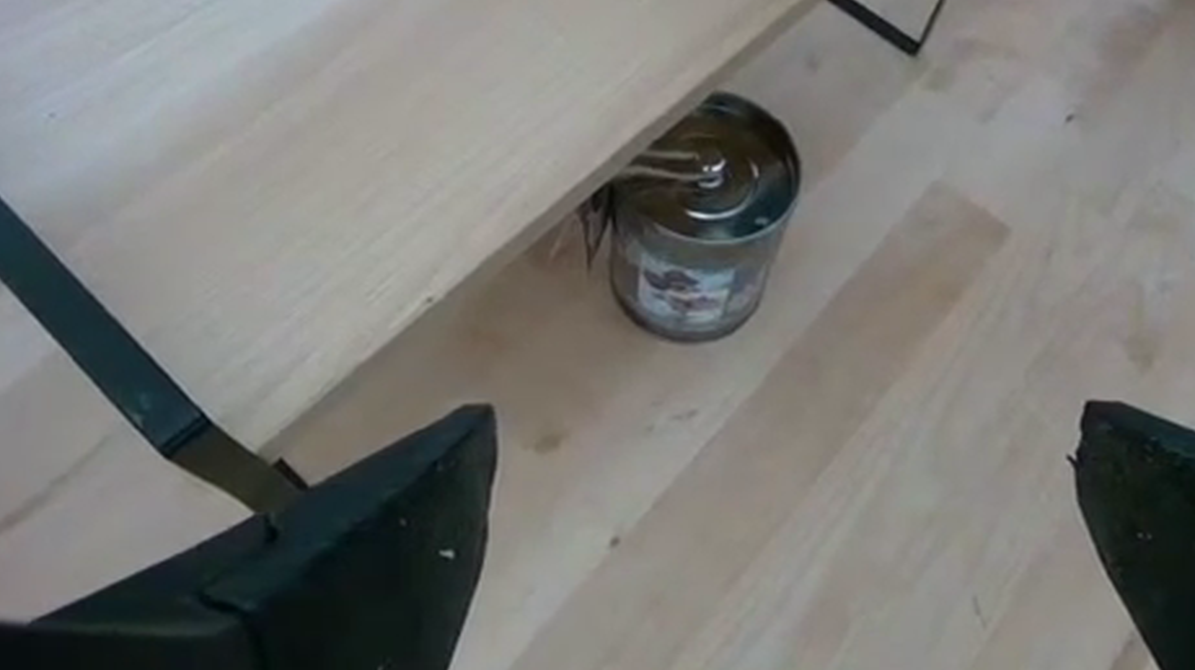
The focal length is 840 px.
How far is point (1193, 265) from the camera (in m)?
0.446
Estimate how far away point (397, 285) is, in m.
0.232
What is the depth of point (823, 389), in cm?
39.0
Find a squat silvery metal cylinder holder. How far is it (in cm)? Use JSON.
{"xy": [707, 192], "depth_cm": 33.0}
